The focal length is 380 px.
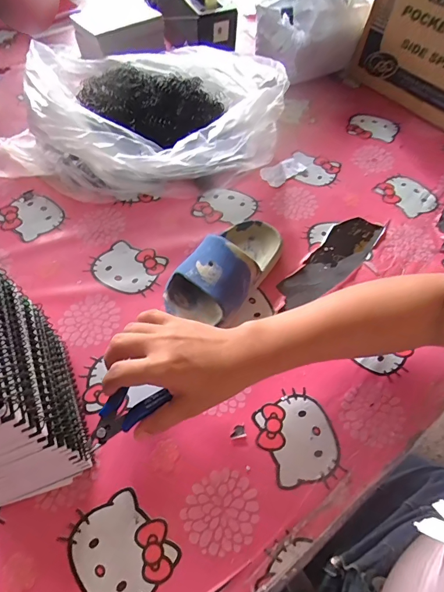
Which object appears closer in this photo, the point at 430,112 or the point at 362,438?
the point at 362,438

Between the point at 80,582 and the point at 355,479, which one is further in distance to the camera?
the point at 355,479

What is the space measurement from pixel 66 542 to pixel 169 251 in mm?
320

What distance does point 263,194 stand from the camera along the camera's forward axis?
21.33 inches

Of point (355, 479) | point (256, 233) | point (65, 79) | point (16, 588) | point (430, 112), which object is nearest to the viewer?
point (16, 588)

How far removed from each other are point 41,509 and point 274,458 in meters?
0.207

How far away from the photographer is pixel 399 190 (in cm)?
56.7

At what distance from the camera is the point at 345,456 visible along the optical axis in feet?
1.151

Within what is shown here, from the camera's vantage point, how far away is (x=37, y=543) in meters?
0.295

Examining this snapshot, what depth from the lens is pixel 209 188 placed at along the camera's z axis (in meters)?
0.538

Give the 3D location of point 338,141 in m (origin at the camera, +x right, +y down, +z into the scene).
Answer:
(0.190, -0.253, 0.635)

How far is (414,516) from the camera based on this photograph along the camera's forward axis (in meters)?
0.416

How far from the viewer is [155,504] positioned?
0.317 m

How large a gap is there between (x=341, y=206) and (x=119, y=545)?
477mm

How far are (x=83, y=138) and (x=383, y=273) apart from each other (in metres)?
0.400

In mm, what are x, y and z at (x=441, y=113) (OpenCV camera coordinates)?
(360, -299, 645)

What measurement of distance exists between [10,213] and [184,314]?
28.0cm

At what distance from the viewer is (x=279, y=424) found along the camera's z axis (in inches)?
14.23

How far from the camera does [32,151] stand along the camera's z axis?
1.617 ft

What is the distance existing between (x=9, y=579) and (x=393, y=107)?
83.5 cm

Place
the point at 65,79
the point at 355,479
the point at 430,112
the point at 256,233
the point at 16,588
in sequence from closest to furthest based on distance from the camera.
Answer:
the point at 16,588 → the point at 355,479 → the point at 256,233 → the point at 65,79 → the point at 430,112

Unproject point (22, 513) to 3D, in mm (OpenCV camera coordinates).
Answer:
(-168, 183, 306)

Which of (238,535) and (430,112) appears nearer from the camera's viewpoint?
(238,535)
